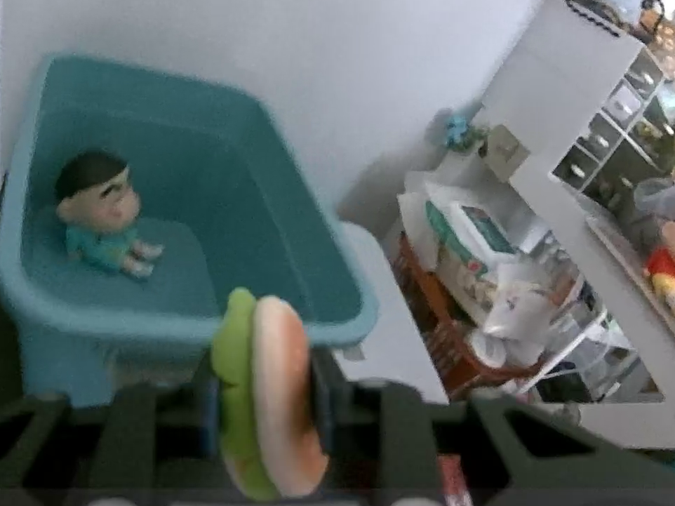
how wide would u say the figurine at (99, 205) is
Answer:
6.3 cm
What's the 3D distance the teal storage bin at (235, 215) to the figurine at (99, 205)?
Answer:
11.3 cm
How far is the figurine at (99, 205) from me, looking through this camera?
Answer:
36.4 cm
